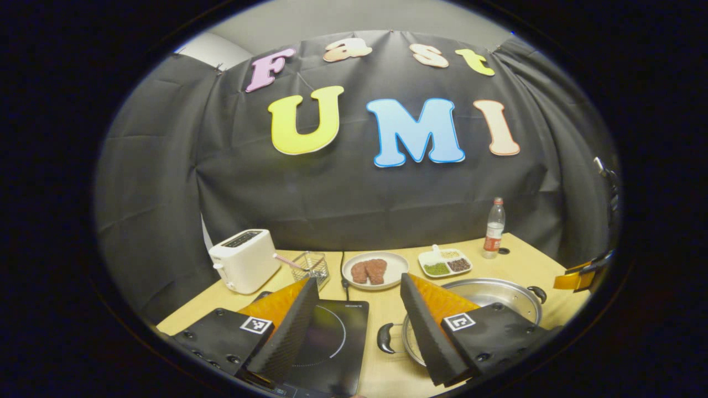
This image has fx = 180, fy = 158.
Query: What is the distance between the camera and the toaster near (244, 259)? (in mm)
Result: 434
Query: What is the distance between the camera and the surface at (416, 97)? (in mm)
Result: 596
Query: What is the distance between the camera and the surface at (244, 88)? (in mm)
Result: 660
Query: What is the distance between the camera and the surface at (285, 303)? (in mm)
Result: 96
Query: What is the distance between the camera and the surface at (233, 100)? (in mm)
Result: 671
